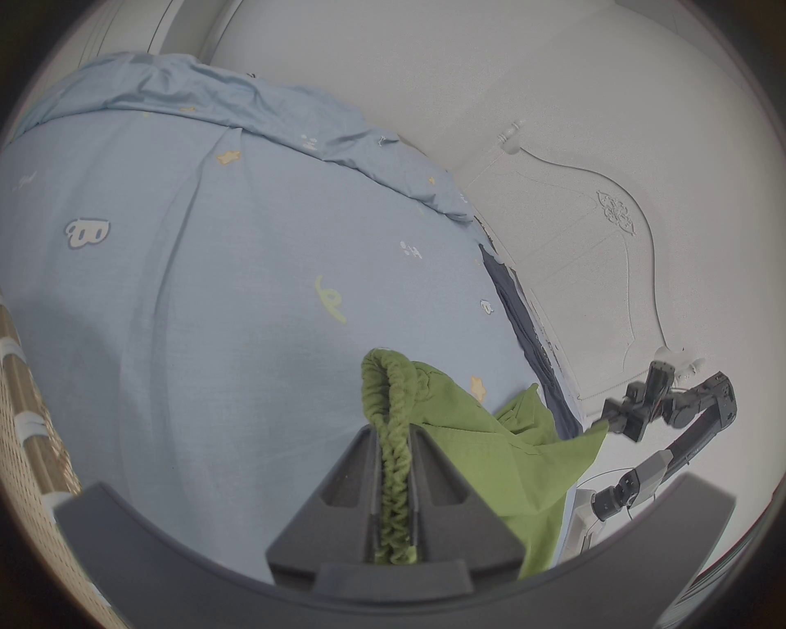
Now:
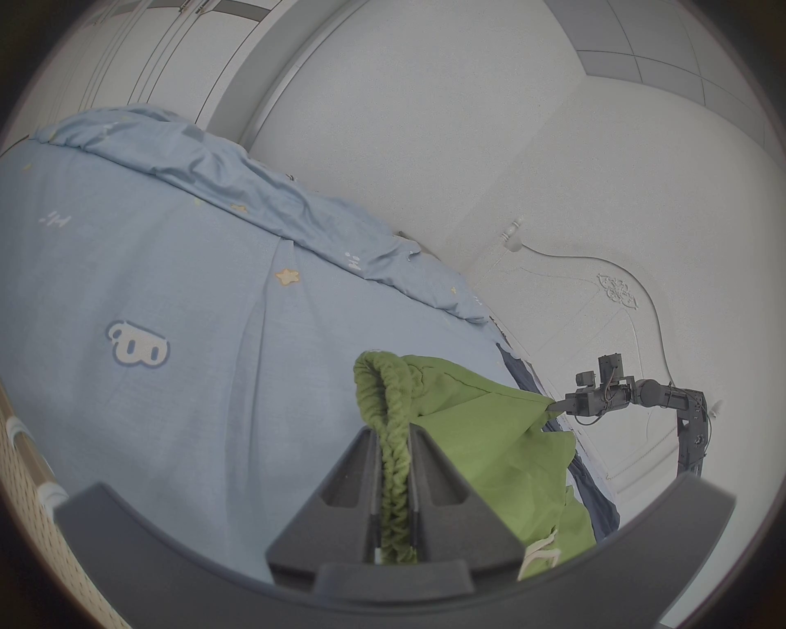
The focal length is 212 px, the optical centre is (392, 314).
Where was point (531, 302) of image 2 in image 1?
[523, 208]
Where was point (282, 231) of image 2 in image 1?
[230, 121]
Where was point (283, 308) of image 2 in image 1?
[217, 183]
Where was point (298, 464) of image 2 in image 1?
[205, 306]
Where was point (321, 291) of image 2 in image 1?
[265, 168]
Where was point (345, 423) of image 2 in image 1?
[263, 275]
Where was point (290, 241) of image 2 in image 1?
[238, 129]
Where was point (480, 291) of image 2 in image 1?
[470, 193]
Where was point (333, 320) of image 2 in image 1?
[272, 191]
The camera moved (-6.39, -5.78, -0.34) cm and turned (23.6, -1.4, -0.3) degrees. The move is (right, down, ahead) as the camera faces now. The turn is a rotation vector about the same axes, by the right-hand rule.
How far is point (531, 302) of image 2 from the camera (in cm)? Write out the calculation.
Same point in image 1: (523, 208)
Lens distortion: too large to triangulate
Depth by eye ≈ 96.7 cm
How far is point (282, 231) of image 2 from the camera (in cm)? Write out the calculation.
Same point in image 1: (230, 121)
Lens distortion: too large to triangulate
Depth by eye ≈ 32.7 cm
